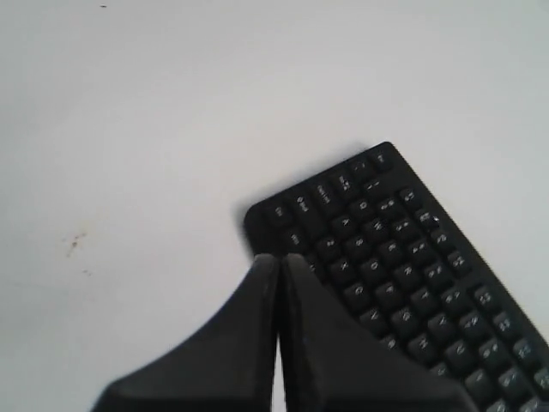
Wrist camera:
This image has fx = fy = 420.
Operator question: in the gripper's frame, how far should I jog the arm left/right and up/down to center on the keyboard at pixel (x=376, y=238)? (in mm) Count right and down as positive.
+75, +68
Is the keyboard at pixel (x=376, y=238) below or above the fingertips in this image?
above
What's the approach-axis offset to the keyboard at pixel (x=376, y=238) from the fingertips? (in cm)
17.5
